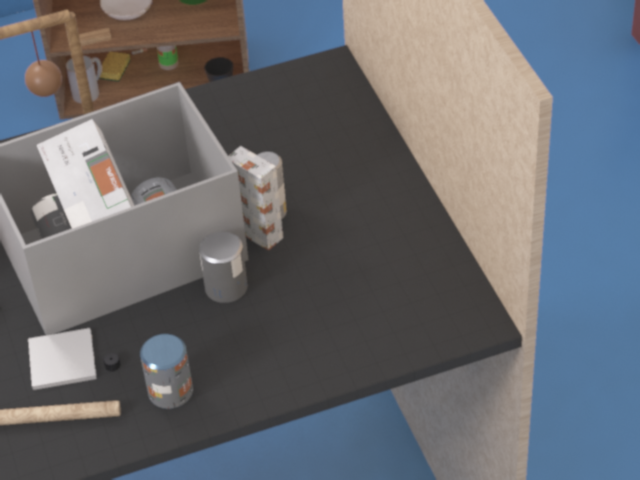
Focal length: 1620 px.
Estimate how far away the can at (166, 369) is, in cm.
271.5
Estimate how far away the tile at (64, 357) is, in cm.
271.7
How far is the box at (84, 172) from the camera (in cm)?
285.7
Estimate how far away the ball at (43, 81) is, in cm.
292.5
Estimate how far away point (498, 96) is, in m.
2.509
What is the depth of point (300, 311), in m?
2.803
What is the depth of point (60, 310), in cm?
276.6
